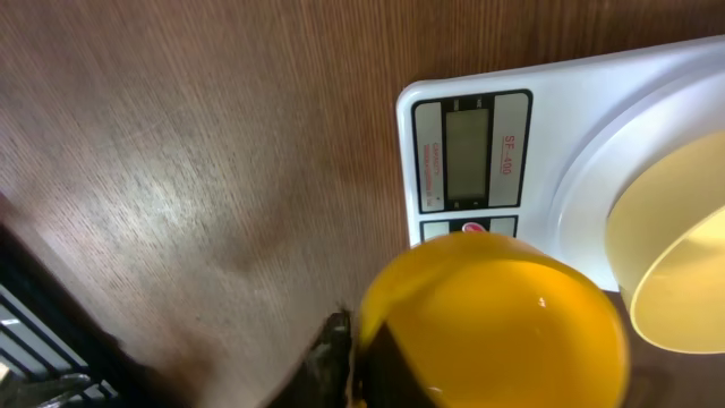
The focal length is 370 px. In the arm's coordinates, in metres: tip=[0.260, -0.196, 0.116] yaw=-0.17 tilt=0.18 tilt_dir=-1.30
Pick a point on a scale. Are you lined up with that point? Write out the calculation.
Scale: at (529, 141)
Where the gripper would land: (344, 129)
Error right in the image ≈ 0.091 m
Error up in the image ≈ 0.002 m
Image right, in the arm's axes = (cos(yaw), sin(yaw)) = (cos(-0.17), sin(-0.17)) = (0.986, -0.169)
Image up, in the arm's axes = (-sin(yaw), cos(yaw)) = (0.169, 0.986)
Move = error right × image right + error up × image up = 0.091 × (0.986, -0.169) + 0.002 × (0.169, 0.986) = (0.090, -0.013) m
Target = tip + move = (0.260, -0.196) + (0.090, -0.013) = (0.350, -0.209) m
Distance to move = √(0.090² + (-0.013)²) = 0.091 m
Lined up (within 0.02 m)? 0.091 ≥ 0.02, so no
